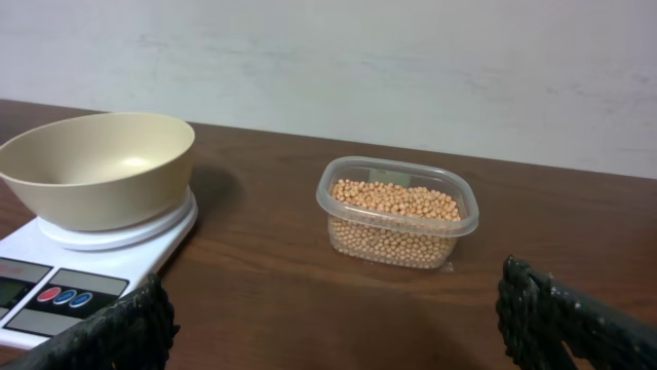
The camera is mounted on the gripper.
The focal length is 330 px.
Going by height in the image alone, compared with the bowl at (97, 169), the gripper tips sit lower.
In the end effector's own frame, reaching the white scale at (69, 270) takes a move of 22.3 cm left, 11.6 cm down and 15.5 cm forward.
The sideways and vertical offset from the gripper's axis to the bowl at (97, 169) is 26.2 cm left and 7.0 cm down.
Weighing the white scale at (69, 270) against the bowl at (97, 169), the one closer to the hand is the white scale.
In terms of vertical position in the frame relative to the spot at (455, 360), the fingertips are further up.
